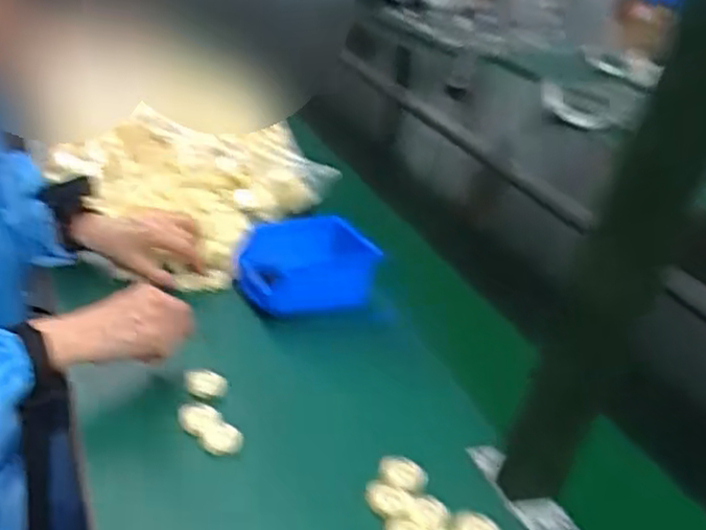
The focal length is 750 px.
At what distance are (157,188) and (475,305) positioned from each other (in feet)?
1.446

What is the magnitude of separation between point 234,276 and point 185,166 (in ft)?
0.834

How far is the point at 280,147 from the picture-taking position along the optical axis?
44.97 inches

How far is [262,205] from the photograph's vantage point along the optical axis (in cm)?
109.2

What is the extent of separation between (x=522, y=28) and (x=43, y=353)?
208.6 cm

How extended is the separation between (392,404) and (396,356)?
0.087 metres

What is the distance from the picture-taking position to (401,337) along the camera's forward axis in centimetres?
85.4

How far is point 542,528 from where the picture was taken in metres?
0.629

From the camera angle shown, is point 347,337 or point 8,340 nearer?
point 8,340

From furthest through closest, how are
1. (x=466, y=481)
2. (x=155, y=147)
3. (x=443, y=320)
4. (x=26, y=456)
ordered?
(x=155, y=147), (x=443, y=320), (x=26, y=456), (x=466, y=481)

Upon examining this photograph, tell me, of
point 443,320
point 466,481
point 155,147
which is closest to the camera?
point 466,481

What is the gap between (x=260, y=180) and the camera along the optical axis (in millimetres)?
1084

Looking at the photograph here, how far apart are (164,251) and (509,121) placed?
1223mm

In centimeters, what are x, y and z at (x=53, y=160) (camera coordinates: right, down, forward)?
(-41.0, -14.7, 100.7)

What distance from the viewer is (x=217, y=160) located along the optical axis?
109.1 centimetres

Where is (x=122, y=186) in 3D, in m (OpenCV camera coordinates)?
(-0.319, -0.110, 1.028)

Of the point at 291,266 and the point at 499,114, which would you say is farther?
the point at 499,114

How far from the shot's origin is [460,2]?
2527mm

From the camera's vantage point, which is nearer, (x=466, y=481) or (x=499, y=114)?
(x=466, y=481)

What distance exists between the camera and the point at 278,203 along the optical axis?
1.093m

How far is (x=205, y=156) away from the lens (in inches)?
43.22

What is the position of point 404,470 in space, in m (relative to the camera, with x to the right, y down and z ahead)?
(0.044, 0.177, 0.645)

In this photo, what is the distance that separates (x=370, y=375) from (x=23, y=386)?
0.355m
